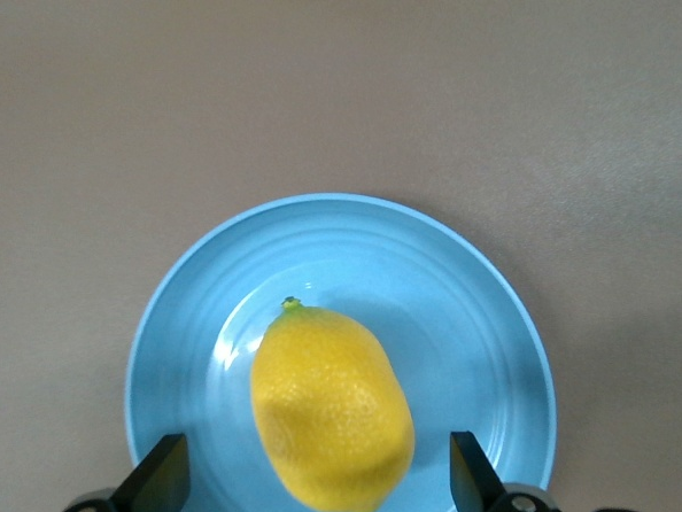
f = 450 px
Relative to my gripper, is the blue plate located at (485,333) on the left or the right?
right
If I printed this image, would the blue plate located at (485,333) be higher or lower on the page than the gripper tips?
higher
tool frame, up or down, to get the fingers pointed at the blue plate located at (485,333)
up
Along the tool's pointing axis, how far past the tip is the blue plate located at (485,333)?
around 32 millimetres
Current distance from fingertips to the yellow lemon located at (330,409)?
around 21 millimetres
